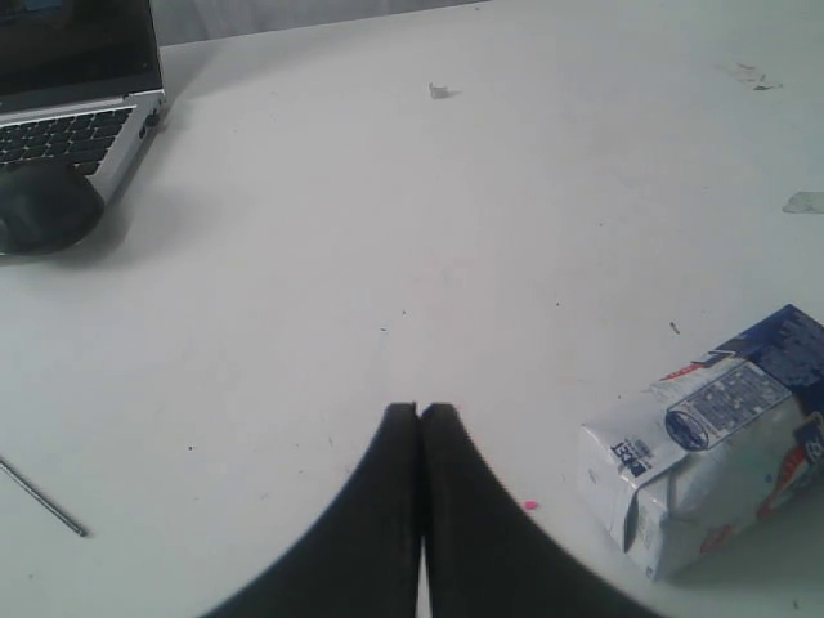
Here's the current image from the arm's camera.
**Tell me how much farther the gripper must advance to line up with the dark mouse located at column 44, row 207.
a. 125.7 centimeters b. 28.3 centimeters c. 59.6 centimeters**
b

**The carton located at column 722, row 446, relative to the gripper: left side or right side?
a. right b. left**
a

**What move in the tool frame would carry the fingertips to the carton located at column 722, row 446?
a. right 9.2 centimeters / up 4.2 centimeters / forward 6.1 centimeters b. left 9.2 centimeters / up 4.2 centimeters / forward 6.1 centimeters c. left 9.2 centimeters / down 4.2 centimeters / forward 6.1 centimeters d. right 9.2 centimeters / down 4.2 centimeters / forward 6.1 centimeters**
d

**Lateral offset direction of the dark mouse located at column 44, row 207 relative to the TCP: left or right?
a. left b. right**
a

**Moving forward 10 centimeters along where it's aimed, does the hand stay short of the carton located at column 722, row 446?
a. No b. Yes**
a

